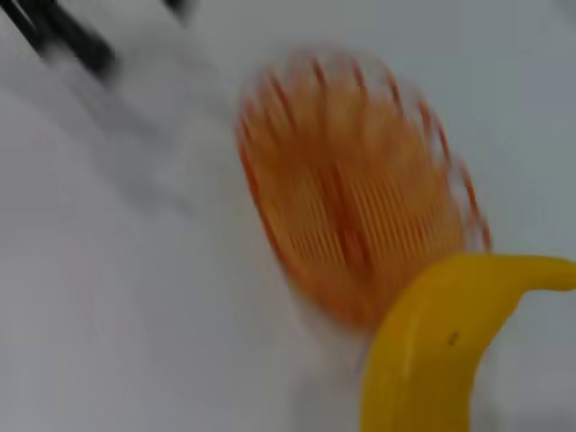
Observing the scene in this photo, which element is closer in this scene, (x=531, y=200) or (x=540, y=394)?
(x=540, y=394)

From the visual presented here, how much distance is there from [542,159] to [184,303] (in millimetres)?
250

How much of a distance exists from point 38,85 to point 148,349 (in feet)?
0.633

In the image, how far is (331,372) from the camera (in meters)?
0.276

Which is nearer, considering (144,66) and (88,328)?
(88,328)

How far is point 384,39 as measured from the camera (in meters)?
0.410

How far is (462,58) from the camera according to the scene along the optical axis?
16.05 inches

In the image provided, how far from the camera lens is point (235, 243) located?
0.308 meters

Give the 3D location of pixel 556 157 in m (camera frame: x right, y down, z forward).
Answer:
(0.175, -0.040, 0.367)

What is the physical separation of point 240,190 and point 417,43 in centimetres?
18.8

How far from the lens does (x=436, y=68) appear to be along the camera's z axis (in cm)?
40.0

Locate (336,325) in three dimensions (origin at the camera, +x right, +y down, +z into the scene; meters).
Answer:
(0.022, 0.057, 0.289)

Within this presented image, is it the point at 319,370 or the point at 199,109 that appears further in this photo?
the point at 199,109

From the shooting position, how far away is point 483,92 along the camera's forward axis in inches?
15.44

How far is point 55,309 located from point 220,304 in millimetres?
82

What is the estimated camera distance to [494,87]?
395 mm

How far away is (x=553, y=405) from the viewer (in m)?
0.278
